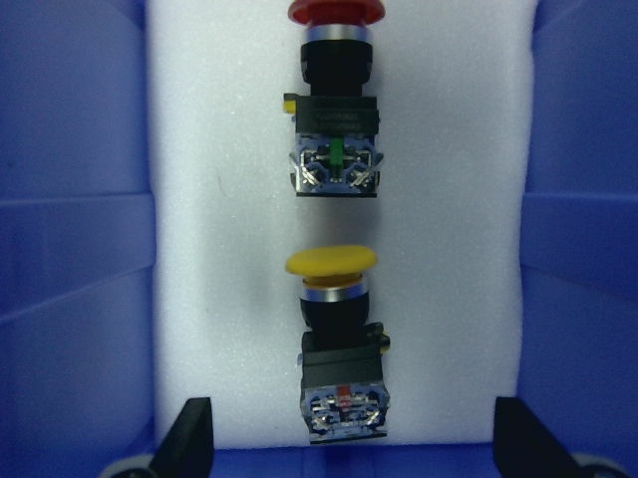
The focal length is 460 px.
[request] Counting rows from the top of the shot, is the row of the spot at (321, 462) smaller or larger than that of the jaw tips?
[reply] larger
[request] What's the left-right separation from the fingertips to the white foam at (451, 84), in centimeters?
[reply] 4.5 to the right
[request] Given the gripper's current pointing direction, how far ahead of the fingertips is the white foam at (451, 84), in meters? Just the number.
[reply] 0.061
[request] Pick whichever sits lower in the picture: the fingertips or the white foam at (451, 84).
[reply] the fingertips
